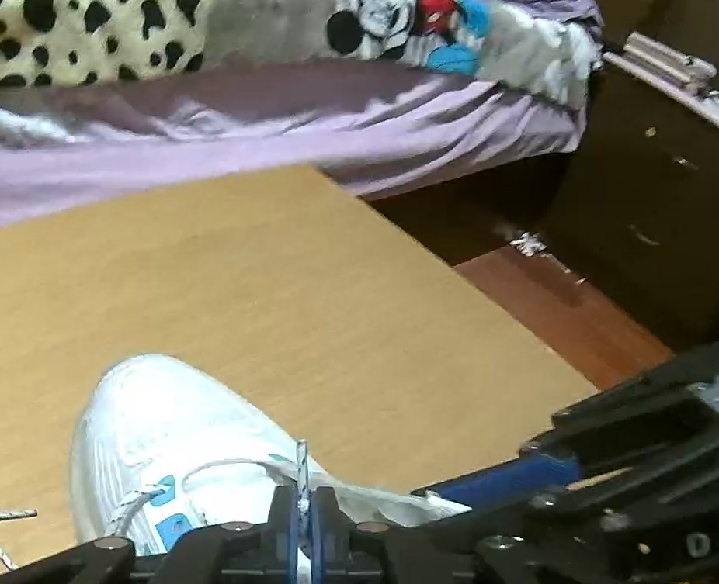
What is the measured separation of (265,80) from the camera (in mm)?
621

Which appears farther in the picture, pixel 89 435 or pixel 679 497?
pixel 89 435

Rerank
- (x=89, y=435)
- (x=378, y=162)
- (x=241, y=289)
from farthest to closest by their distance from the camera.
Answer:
(x=378, y=162) → (x=241, y=289) → (x=89, y=435)

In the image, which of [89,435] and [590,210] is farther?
[590,210]

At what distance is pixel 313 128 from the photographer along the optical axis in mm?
701

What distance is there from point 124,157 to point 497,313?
0.369m

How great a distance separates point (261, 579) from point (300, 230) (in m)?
0.401

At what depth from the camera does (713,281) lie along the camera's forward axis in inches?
39.64

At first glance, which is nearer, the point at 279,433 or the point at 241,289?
the point at 279,433

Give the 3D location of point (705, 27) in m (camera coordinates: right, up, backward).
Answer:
(0.822, 0.647, -1.079)

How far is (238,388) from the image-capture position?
322 mm

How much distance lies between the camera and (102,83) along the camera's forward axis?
0.473m

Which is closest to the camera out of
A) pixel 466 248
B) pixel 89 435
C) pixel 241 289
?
pixel 89 435

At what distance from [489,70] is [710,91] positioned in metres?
0.577

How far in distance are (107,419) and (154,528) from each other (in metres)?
0.055

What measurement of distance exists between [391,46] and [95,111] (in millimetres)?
408

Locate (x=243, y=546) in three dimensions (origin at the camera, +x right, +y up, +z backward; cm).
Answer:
(-2.1, -4.8, -9.9)

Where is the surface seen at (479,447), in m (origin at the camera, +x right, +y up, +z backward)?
(0.073, -0.092, -0.333)

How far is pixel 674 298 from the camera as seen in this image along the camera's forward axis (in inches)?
42.56

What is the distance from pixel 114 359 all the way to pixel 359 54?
0.532m

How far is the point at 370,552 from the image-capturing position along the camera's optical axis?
10.1 centimetres

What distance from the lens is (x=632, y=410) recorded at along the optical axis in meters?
0.172

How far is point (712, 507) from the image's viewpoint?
101 millimetres
